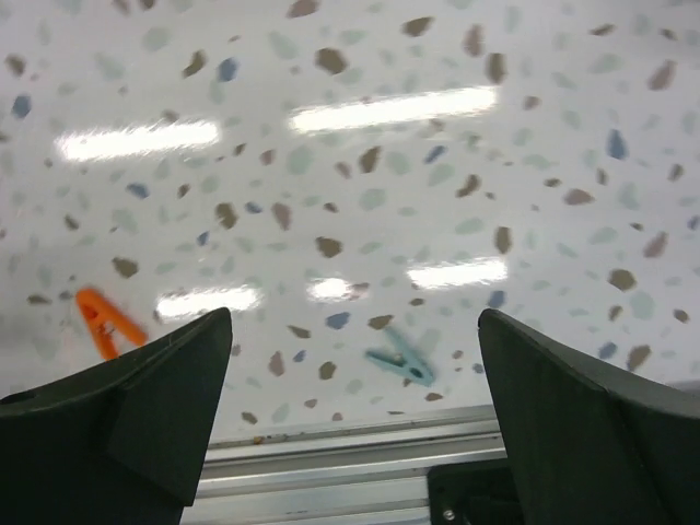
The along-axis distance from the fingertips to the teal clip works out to 7.2 cm.
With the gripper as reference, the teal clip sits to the right.
